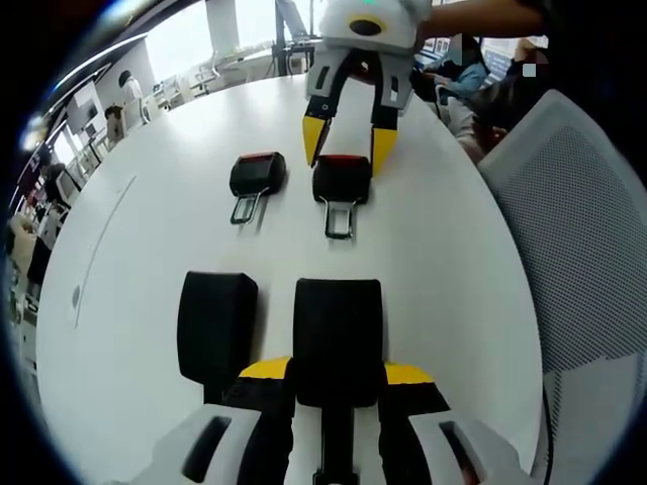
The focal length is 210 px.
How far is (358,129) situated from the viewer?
0.830 feet

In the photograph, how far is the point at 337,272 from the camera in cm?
15.7

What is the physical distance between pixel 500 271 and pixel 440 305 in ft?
0.26

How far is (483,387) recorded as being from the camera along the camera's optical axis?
11.0cm

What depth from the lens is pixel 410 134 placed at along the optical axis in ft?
0.82

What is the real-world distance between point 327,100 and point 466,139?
601 mm

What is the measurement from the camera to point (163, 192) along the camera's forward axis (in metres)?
0.21

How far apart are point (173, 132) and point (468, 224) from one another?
56.5 cm

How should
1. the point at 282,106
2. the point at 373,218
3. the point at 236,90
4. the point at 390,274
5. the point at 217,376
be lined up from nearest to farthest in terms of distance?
1. the point at 217,376
2. the point at 390,274
3. the point at 373,218
4. the point at 282,106
5. the point at 236,90

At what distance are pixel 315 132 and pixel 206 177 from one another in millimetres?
148

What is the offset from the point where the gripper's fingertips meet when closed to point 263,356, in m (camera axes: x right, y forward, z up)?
(-0.051, 0.013, -0.007)

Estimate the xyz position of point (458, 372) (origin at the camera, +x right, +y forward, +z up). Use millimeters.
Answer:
(90, 119, -82)

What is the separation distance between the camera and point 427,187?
19.9 centimetres

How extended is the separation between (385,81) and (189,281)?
0.23m

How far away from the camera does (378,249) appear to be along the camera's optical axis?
16.6 cm

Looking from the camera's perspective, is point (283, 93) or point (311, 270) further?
point (283, 93)

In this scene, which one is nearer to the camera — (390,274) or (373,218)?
(390,274)

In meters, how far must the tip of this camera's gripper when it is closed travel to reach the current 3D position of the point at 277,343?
0.04

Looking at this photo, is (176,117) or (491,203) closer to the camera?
(491,203)

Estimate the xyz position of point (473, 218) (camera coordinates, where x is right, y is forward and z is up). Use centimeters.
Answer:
(14.2, 18.1, 4.1)

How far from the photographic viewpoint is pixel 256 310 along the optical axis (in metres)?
0.14

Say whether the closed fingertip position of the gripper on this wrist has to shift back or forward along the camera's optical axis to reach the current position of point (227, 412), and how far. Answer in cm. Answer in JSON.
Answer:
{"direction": "back", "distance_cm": 6.1}

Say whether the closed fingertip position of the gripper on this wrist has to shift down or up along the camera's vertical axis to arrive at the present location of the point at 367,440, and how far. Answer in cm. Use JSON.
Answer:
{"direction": "down", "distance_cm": 5.9}

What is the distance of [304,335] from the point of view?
0.362 ft

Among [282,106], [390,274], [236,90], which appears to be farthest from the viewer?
[236,90]

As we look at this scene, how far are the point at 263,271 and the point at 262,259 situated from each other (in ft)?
0.04

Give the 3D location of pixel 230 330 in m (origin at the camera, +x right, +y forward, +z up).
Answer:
(-0.060, 0.110, -0.042)
